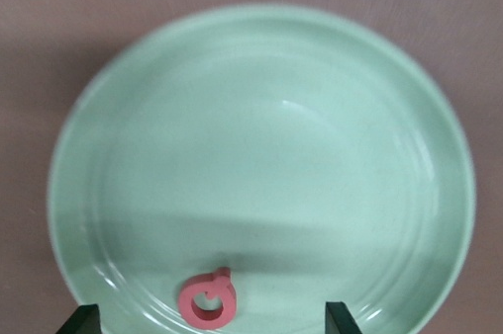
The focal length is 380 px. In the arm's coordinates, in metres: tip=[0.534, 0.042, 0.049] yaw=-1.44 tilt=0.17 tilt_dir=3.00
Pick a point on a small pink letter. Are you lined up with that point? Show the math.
Small pink letter: pixel (208, 298)
Going straight down, the gripper lands at: (221, 256)
Error right in the image: about -0.007 m
Error up in the image: about -0.021 m
Image right, in the arm's axes = (cos(yaw), sin(yaw)) = (cos(-1.44), sin(-1.44)) = (0.130, -0.991)
Image up, in the arm's axes = (-sin(yaw), cos(yaw)) = (0.991, 0.130)
Move = error right * image right + error up * image up = -0.007 * (0.130, -0.991) + (-0.021) * (0.991, 0.130) = (-0.022, 0.004) m
Goal = tip + move = (0.534, 0.042) + (-0.022, 0.004) = (0.512, 0.046) m
Distance to move = sqrt((-0.022)^2 + 0.004^2) = 0.022 m
Lined up (within 0.02 m)? 0.022 >= 0.02, so no
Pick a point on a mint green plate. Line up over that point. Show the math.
Mint green plate: pixel (314, 89)
Going straight down, the gripper lands at: (221, 256)
Error right in the image: about 0.047 m
Error up in the image: about 0.089 m
Image right, in the arm's axes = (cos(yaw), sin(yaw)) = (cos(-1.44), sin(-1.44)) = (0.130, -0.991)
Image up, in the arm's axes = (-sin(yaw), cos(yaw)) = (0.991, 0.130)
Move = error right * image right + error up * image up = 0.047 * (0.130, -0.991) + 0.089 * (0.991, 0.130) = (0.094, -0.035) m
Goal = tip + move = (0.534, 0.042) + (0.094, -0.035) = (0.628, 0.007) m
Distance to move = sqrt(0.094^2 + (-0.035)^2) = 0.100 m
Lined up before the move (within 0.02 m)? 0.100 >= 0.02, so no
